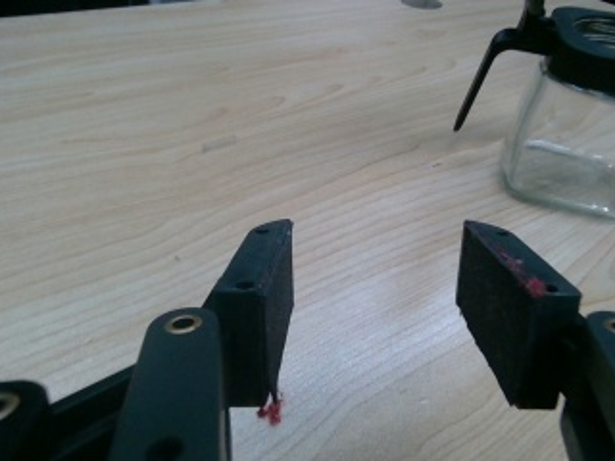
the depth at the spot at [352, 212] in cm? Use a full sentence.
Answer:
The estimated depth of the spot at [352, 212] from the camera is 21.4cm.
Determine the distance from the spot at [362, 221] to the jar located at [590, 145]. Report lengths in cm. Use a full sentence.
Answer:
A straight line from the spot at [362, 221] to the jar located at [590, 145] would be 11.5cm long.
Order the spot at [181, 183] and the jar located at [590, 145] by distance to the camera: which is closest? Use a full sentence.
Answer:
In the comparison between the spot at [181, 183] and the jar located at [590, 145], the closer to the camera is the jar located at [590, 145].
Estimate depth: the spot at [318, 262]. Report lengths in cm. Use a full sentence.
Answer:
The distance between the lens and the spot at [318, 262] is 18.9cm.
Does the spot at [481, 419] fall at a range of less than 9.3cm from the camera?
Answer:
no
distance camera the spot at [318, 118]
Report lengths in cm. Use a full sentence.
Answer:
From the viewpoint of this photo, the spot at [318, 118] is 28.2cm away.
